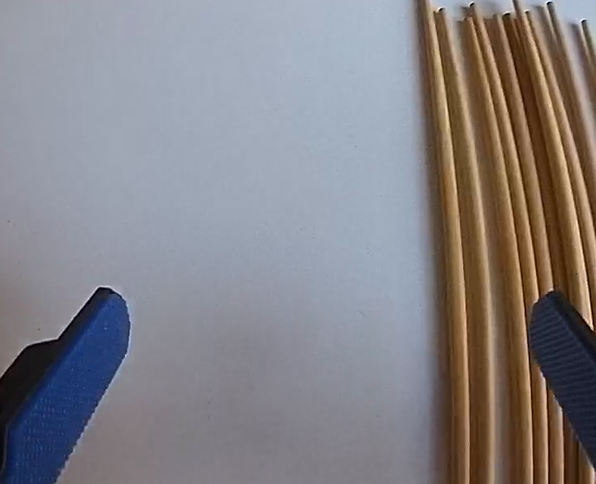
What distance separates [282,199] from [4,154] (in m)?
0.150

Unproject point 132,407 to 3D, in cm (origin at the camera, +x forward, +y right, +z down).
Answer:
(19.5, -6.9, 7.1)

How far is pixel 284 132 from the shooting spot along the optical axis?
0.218 metres

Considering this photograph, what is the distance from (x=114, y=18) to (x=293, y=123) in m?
0.123

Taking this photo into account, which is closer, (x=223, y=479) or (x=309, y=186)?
(x=223, y=479)

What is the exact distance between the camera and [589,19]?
0.722 ft

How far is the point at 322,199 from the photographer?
209 mm

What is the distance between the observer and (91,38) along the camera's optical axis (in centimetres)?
24.0

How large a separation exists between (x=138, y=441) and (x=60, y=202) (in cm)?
11.4

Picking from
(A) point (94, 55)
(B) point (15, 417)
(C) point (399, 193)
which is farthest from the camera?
(A) point (94, 55)

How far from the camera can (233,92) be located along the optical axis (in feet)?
0.736

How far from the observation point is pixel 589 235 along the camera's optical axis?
7.50 inches

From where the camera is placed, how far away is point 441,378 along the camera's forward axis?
0.618 ft

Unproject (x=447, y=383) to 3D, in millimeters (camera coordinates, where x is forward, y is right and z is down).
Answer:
(188, 58, 58)

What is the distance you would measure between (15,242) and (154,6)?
5.65 inches

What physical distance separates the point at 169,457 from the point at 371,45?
0.207 meters

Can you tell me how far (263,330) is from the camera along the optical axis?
0.199 metres

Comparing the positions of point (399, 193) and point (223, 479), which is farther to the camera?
point (399, 193)

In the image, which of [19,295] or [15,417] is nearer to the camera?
[15,417]

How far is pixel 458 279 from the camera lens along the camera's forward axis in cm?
19.3

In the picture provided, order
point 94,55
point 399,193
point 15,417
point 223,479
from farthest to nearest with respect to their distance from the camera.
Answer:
point 94,55, point 399,193, point 223,479, point 15,417

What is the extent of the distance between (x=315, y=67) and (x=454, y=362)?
5.73 inches

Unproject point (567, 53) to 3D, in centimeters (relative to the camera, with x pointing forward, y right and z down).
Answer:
(21.3, 13.6, -9.1)
